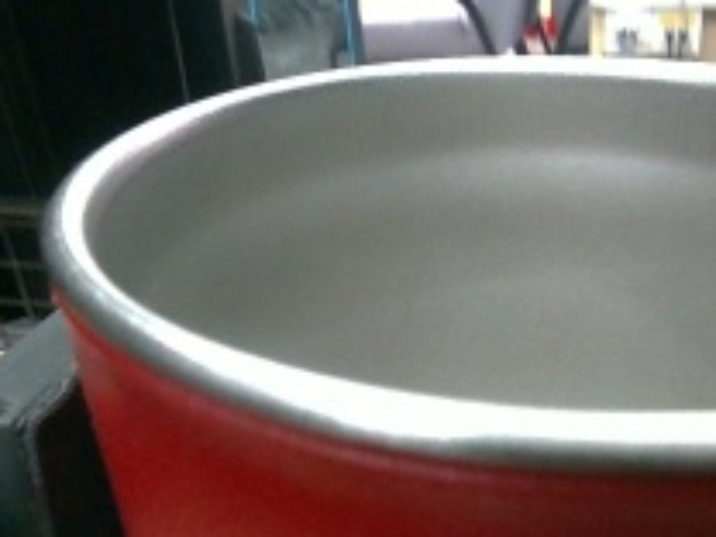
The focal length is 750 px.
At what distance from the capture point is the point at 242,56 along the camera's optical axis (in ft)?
4.403

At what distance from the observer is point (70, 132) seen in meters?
1.368

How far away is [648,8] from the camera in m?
1.233

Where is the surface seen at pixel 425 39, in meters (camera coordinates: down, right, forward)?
(-0.977, 0.293, 3.150)

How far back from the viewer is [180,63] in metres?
1.251

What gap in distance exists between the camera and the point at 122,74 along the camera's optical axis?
1285 mm

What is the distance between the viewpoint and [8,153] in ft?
4.423

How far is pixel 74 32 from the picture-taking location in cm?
127.8

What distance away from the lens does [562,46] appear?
333.6 centimetres

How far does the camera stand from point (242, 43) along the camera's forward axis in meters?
1.341
